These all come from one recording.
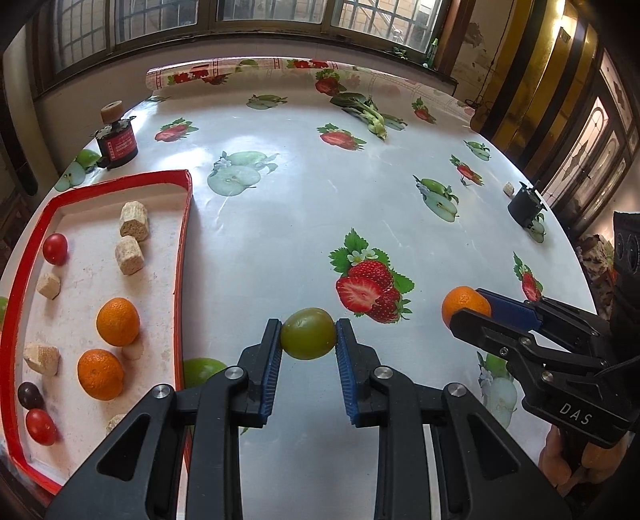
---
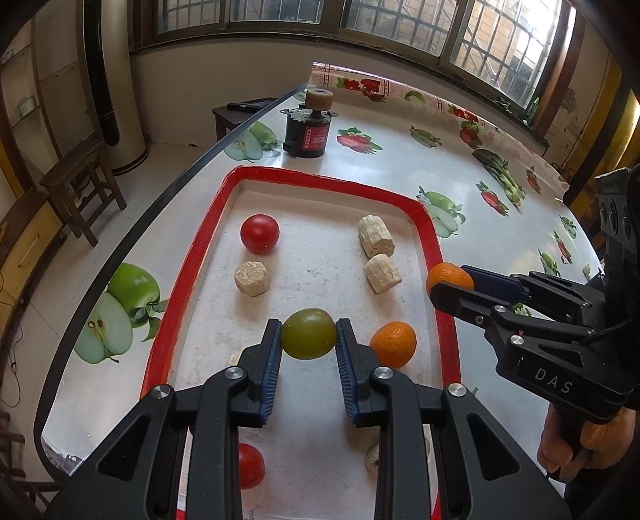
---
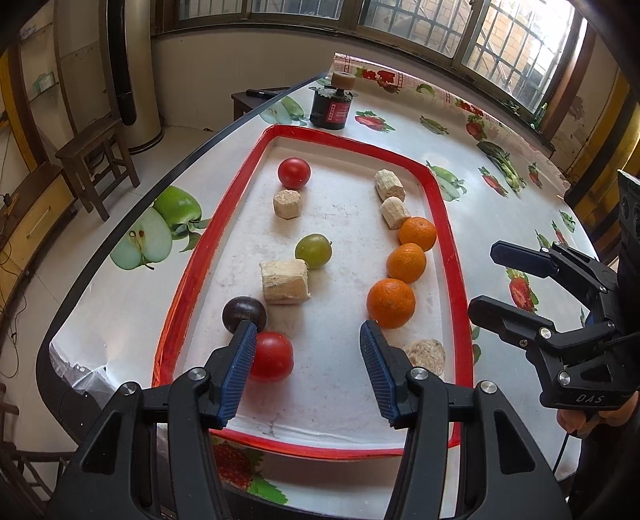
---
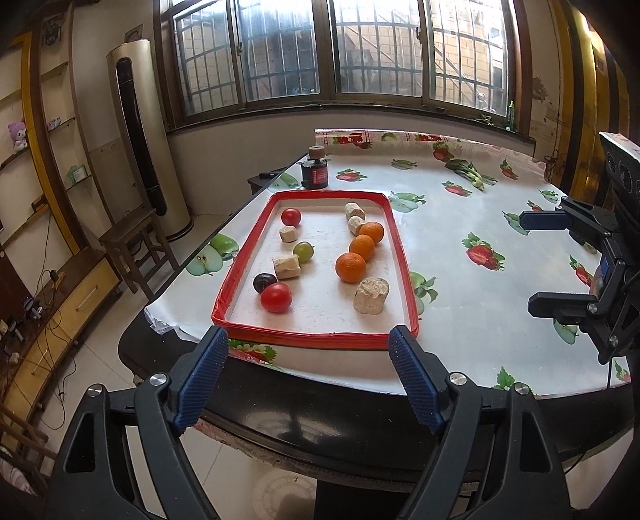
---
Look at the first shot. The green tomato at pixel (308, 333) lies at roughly 4.3 inches from the camera.
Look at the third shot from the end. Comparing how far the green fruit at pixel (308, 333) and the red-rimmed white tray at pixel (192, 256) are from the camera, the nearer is the green fruit.
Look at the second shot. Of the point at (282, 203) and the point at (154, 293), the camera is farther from the point at (282, 203).
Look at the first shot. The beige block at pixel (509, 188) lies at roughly 14.6 inches from the camera.
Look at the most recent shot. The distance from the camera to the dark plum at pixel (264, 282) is 10.9 inches.
